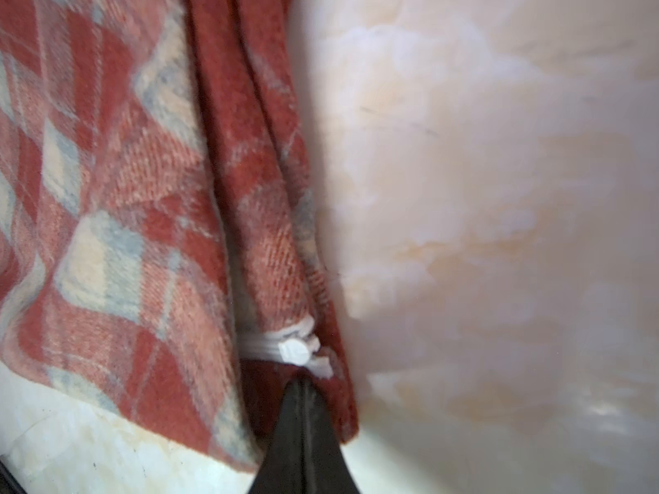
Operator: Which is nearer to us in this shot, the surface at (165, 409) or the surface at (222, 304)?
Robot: the surface at (222, 304)
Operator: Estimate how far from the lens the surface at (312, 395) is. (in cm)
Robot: 8.4 cm
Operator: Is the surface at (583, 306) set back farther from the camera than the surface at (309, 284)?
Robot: no
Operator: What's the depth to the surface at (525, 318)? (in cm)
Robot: 7.3 cm
